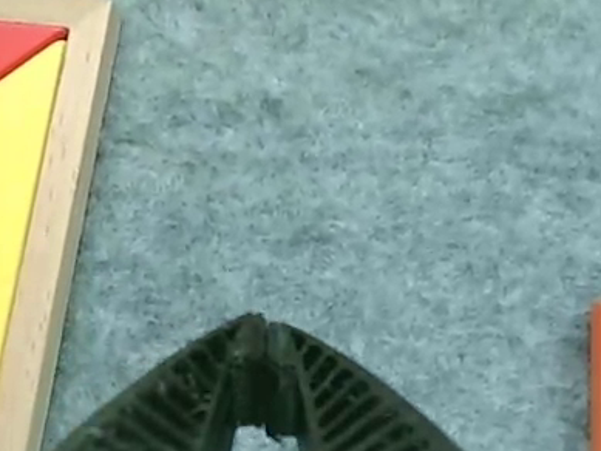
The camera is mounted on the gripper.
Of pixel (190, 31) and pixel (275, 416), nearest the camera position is pixel (275, 416).
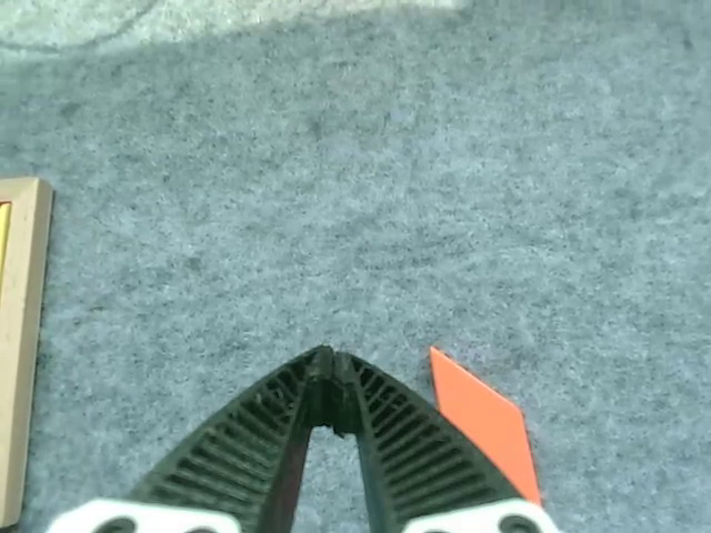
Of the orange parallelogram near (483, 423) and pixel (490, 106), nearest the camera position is the orange parallelogram near (483, 423).
